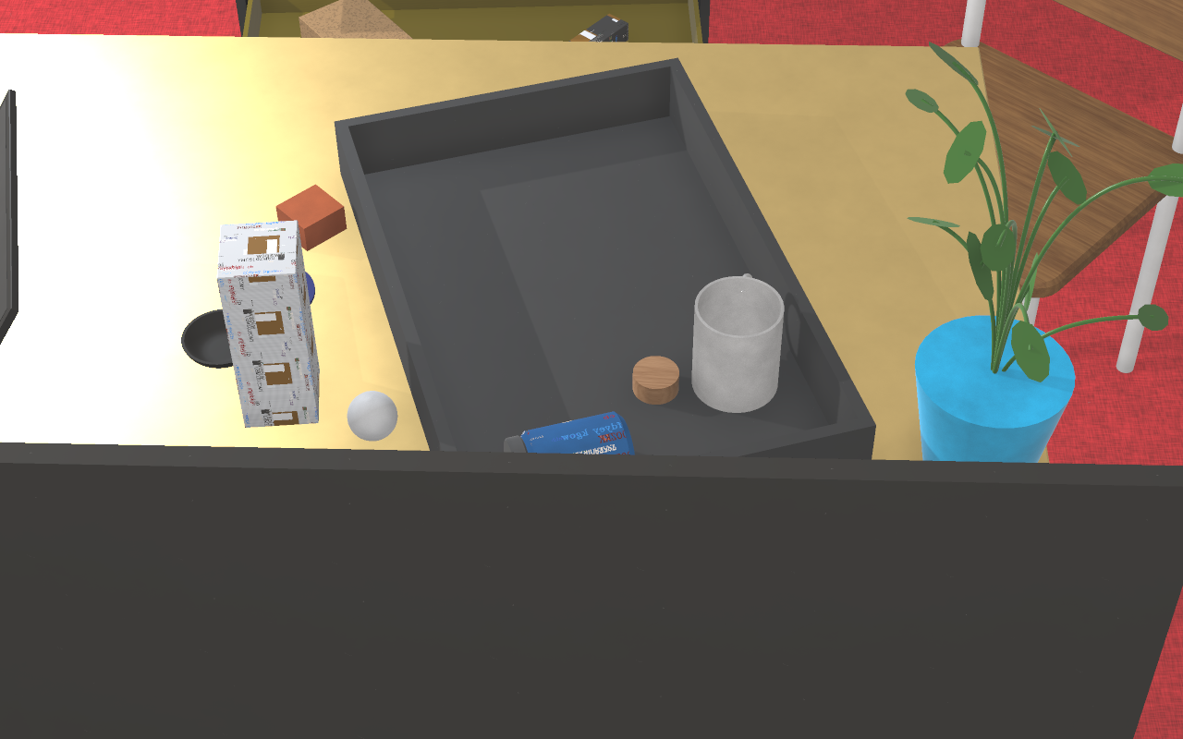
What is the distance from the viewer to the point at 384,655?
1606 mm

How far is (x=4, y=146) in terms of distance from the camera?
204.3cm

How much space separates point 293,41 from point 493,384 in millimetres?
645

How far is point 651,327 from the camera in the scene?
6.883ft

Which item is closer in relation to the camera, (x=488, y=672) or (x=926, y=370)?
(x=488, y=672)

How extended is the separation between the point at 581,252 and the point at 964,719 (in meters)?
0.75

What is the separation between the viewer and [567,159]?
2.29 meters

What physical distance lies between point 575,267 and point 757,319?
23.7 centimetres

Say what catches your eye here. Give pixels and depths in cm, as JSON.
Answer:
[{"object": "cylinder", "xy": [655, 380], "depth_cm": 201.3}, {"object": "ball", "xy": [371, 416], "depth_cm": 195.7}]

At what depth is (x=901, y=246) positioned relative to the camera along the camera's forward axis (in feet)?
7.18

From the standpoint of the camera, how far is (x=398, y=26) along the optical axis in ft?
11.59

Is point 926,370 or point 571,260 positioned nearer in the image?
point 926,370

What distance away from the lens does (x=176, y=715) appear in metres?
1.68

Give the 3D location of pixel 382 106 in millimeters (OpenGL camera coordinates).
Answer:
(-246, 309, -2366)

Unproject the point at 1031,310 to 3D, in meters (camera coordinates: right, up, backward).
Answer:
(0.612, 0.082, -2.801)

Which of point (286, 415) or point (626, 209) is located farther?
point (626, 209)

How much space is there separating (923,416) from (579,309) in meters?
0.41

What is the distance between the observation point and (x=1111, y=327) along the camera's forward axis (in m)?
3.36
